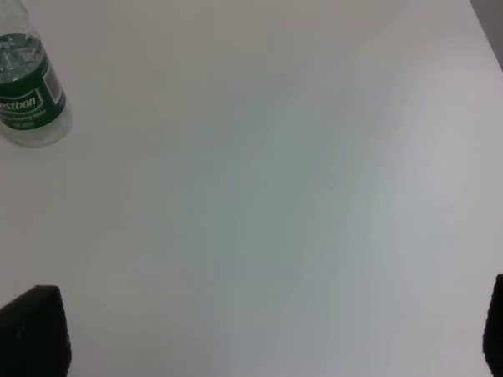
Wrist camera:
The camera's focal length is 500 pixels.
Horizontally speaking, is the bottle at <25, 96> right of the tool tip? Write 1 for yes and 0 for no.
0

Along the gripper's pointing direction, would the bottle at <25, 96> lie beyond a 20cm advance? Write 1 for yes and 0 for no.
1

